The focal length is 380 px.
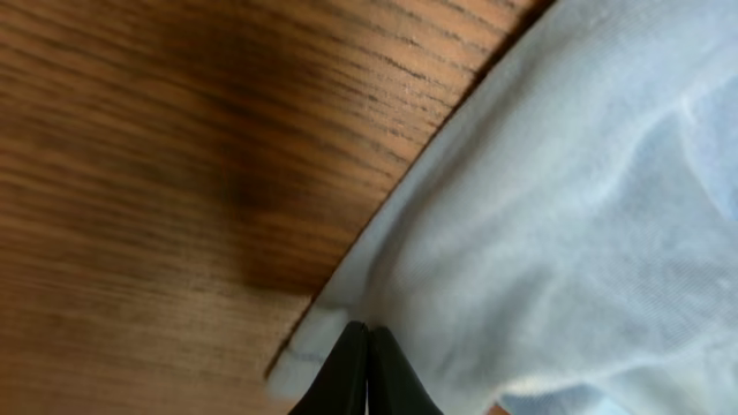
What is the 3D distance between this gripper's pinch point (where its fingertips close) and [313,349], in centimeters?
2.1

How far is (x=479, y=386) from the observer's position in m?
0.112

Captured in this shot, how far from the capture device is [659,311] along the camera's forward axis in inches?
4.54

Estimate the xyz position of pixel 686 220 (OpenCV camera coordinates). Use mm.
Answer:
(94, 4, 111)

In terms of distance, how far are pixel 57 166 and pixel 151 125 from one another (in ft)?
0.078

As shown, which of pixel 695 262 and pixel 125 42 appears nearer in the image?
pixel 125 42

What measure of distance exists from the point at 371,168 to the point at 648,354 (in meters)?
0.105

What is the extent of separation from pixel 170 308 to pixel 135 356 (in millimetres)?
18

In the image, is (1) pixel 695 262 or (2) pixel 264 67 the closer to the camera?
(2) pixel 264 67

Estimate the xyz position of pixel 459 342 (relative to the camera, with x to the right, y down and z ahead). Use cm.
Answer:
(2.6, 3.9, 11.0)

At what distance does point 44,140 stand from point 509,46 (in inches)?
4.39

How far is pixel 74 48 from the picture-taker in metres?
0.080

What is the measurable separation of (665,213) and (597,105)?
0.139 feet

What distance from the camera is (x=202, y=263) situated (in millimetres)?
97

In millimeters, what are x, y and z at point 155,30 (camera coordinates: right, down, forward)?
(-47, -39, 81)

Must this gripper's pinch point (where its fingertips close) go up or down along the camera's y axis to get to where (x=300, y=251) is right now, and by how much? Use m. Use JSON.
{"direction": "up", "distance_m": 0.022}

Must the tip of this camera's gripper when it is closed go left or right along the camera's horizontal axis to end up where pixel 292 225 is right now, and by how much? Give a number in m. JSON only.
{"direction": "left", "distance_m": 0.019}

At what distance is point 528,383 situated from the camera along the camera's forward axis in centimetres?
11.4

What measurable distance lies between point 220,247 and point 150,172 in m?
0.025

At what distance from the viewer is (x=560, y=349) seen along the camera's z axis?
0.369ft

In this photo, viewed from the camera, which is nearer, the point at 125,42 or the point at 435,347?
the point at 125,42

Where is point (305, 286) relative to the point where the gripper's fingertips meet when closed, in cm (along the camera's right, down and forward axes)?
(-1.7, -1.2, 0.8)

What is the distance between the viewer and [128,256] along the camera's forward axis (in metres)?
0.094

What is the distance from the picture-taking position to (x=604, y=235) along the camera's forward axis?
0.361ft

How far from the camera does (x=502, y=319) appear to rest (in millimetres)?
110
